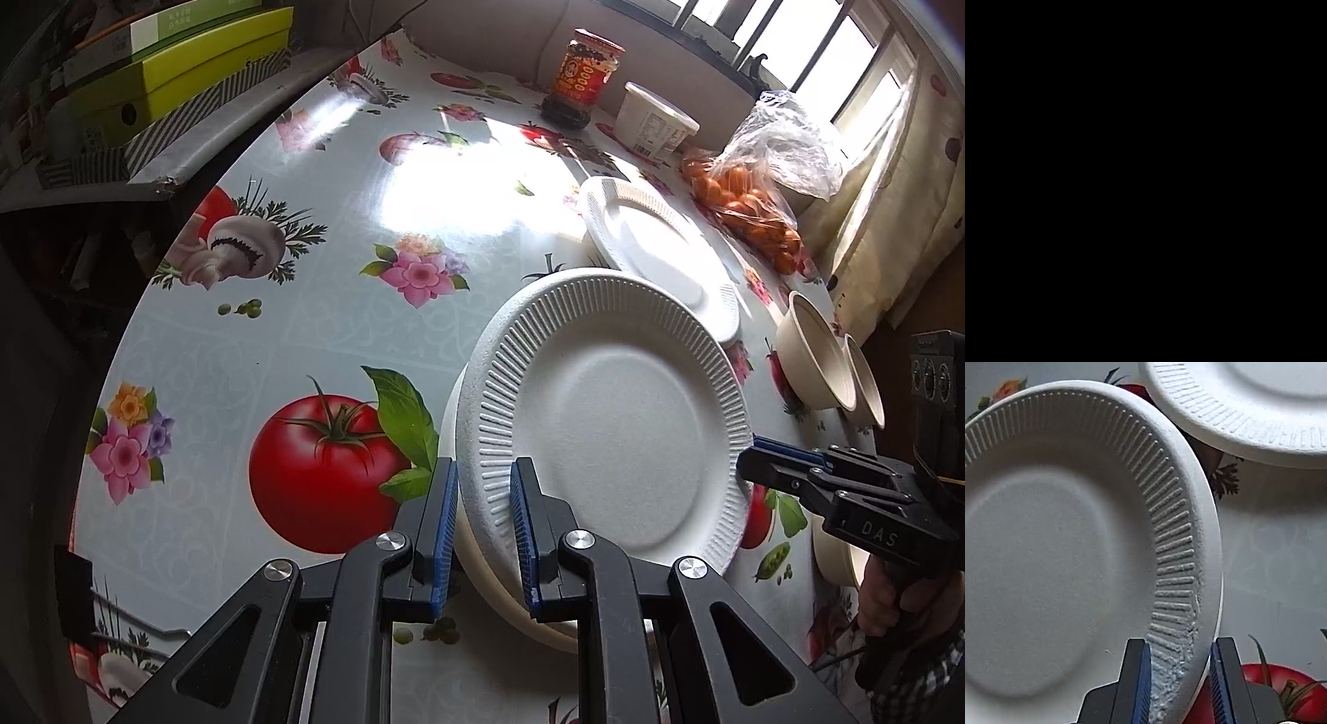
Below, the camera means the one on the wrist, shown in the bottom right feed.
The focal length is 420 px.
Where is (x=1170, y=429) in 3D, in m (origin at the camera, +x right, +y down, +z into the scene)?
(0.009, -0.041, 0.150)

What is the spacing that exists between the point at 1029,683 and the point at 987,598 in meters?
0.044

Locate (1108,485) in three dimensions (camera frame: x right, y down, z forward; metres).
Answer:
(-0.015, -0.022, 0.165)

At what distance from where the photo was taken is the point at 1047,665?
0.501ft

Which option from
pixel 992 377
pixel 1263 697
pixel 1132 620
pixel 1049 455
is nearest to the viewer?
pixel 1263 697

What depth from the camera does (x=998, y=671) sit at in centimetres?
16.1

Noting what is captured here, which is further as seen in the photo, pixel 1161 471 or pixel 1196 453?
pixel 1196 453

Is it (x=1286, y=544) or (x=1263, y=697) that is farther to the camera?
(x=1286, y=544)

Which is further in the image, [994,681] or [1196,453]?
[1196,453]

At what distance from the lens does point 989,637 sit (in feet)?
0.550

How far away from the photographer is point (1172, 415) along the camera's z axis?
18.2cm

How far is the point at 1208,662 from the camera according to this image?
122mm

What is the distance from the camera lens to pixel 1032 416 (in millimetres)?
182

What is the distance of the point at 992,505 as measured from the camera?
19.0 centimetres

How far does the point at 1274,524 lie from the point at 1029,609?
103 millimetres

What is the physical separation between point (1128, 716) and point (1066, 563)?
0.087 meters

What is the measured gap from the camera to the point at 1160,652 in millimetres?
129

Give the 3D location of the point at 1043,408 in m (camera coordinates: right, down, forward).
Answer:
(-0.047, -0.060, 0.179)

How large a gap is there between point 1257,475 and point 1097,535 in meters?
0.071

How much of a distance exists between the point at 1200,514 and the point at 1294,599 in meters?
0.047

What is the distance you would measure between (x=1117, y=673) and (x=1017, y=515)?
85 mm

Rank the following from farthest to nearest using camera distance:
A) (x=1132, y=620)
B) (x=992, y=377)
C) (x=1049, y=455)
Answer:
(x=992, y=377)
(x=1049, y=455)
(x=1132, y=620)

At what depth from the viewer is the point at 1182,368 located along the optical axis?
196 millimetres
